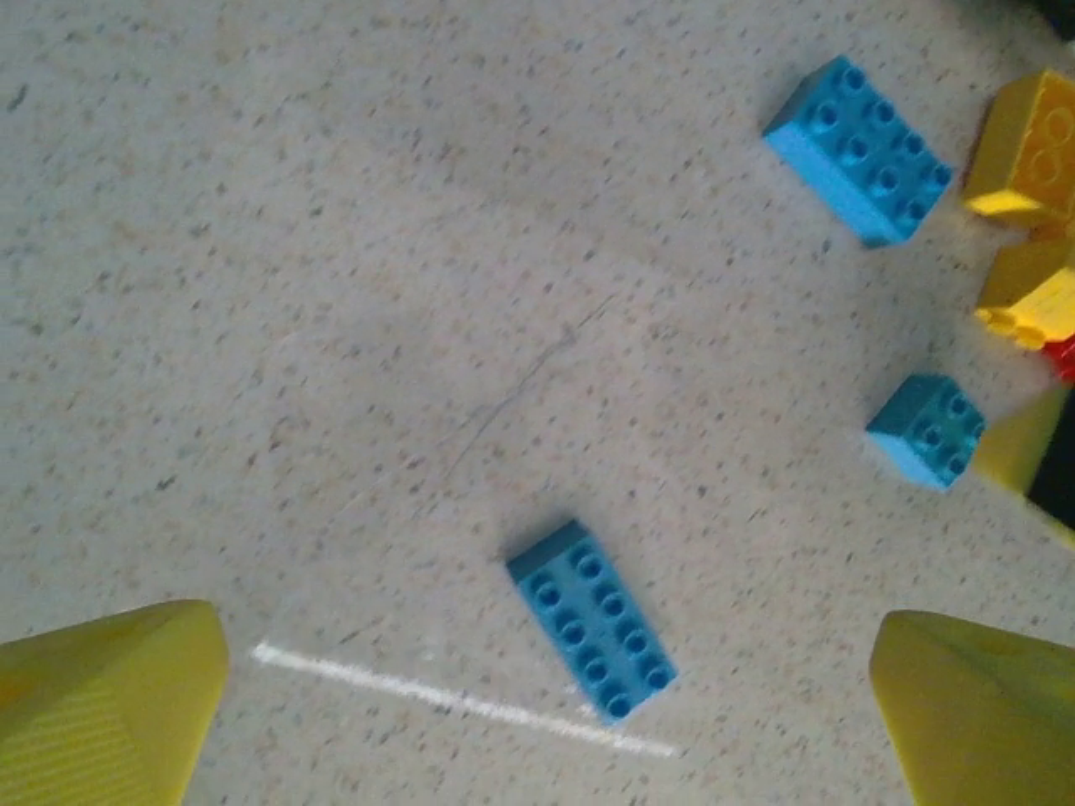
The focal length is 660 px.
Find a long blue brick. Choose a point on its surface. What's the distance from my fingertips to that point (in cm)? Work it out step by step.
Where the fingertips would meet: pixel (546, 642), depth ~ 9.3 cm
Long blue brick: pixel (592, 623), depth ~ 21.9 cm
Forward = object depth - fingertip depth = 21.9 - 9.3 = 12.6 cm
Right of the fingertips ~ 1.7 cm
Down from the fingertips ~ 4.0 cm
Straight-line distance = sqrt(forward**2 + right**2 + down**2) = sqrt(12.6**2 + 1.7**2 + 4.0**2) = 13.3 cm
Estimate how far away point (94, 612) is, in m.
0.20
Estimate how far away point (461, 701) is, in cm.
23.2
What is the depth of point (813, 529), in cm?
25.9
